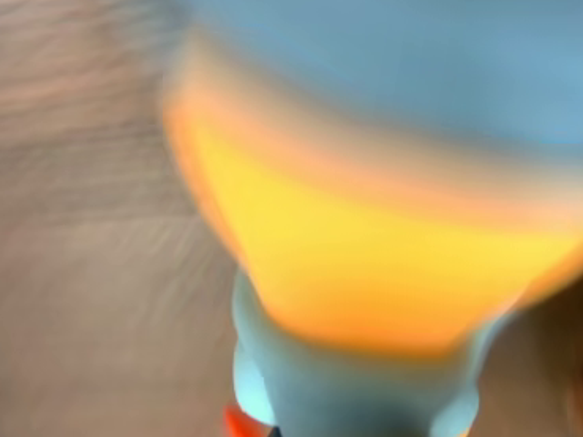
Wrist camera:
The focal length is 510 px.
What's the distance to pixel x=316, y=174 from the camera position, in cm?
about 8.1 centimeters
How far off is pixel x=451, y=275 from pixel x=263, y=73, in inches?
about 1.7 inches
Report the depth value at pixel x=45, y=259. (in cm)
about 12.3 centimeters
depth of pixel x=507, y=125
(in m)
about 0.081 meters
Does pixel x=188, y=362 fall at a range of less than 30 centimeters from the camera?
yep
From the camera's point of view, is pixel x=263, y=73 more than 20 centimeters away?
nope
